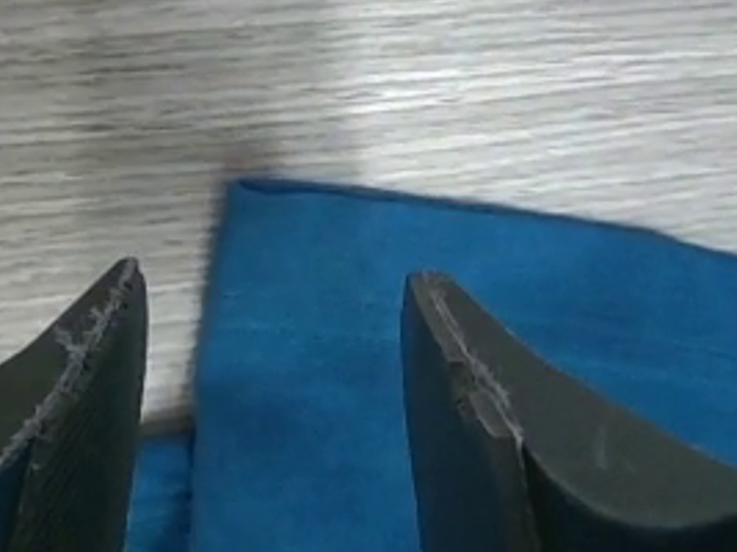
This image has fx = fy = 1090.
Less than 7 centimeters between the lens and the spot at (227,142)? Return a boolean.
false

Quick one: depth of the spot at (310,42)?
16.8 centimeters

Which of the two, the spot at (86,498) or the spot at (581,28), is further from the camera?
the spot at (581,28)

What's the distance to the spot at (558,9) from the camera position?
17.8 centimeters

